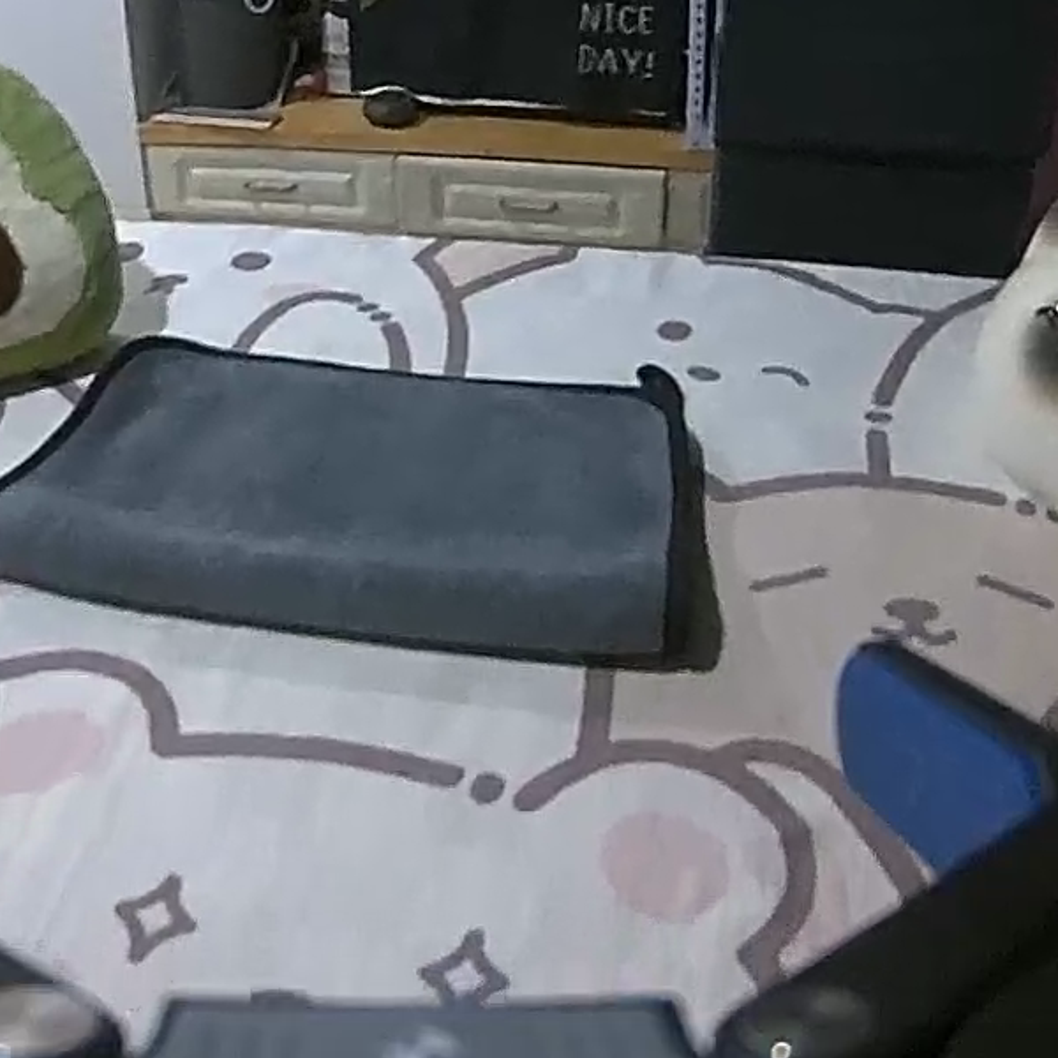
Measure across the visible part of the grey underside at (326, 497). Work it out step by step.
Real size ≈ 28.1 cm
Edges: (36, 467), (671, 533)
Apparent size = √((671 - 36)² + (533 - 467)²) = 638 px
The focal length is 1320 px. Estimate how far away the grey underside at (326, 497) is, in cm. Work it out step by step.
Distance from the camera = focal length · real size / apparent size = 1320 · 28.1 / 638 = 58.1 cm
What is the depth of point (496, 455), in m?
0.599
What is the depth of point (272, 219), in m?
2.478
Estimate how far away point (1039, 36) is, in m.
1.237
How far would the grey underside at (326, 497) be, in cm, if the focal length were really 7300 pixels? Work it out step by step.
Distance from the camera = focal length · real size / apparent size = 7300 · 28.1 / 638 = 321.5 cm
